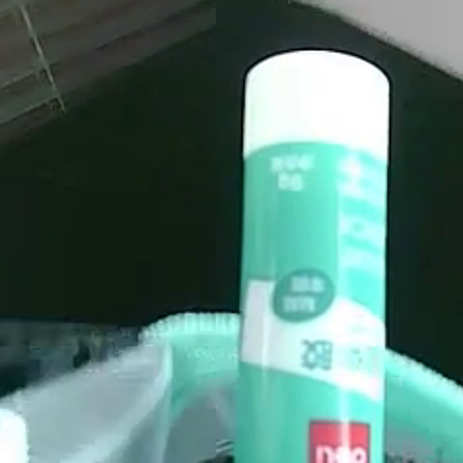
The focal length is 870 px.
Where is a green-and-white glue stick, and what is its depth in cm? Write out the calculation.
Position in the image: (308, 442)
Edge pixels: (239, 374), (381, 379)
Size in pixels = sqrt((381 - 239)**2 + (379 - 374)**2) = 142 px
True size ~ 2.1 cm
Distance = focal length * true size / size in pixels = 870 * 2.1 / 142 = 12.9 cm
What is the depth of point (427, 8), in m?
0.58
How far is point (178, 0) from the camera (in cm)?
64.4
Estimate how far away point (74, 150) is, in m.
0.59
